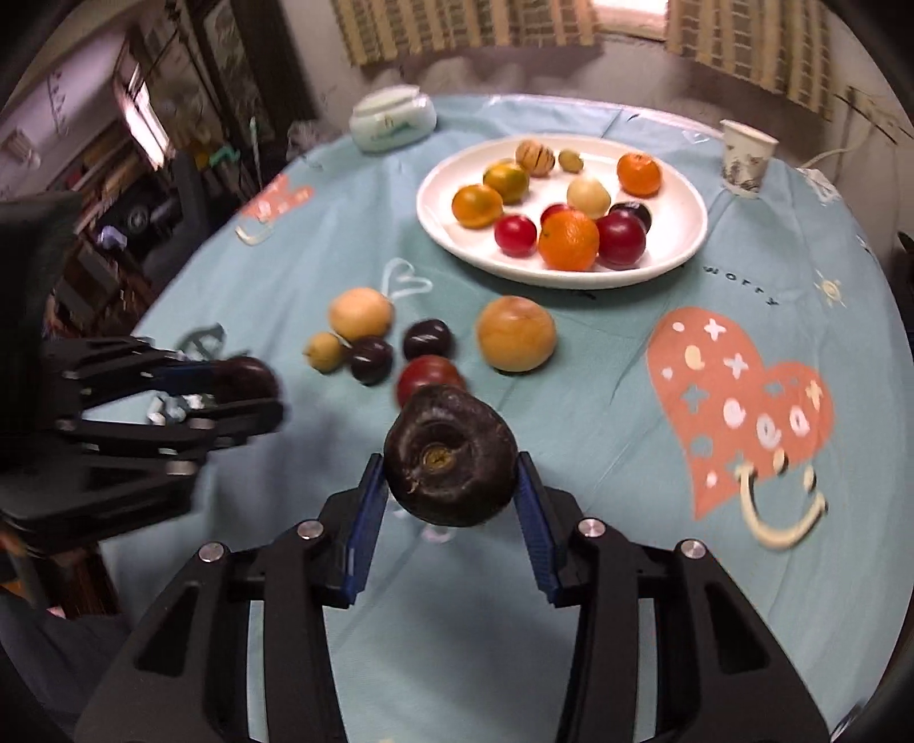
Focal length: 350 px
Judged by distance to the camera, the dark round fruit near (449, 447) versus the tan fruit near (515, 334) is closer.
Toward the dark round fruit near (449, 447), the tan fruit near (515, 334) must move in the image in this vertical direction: down.
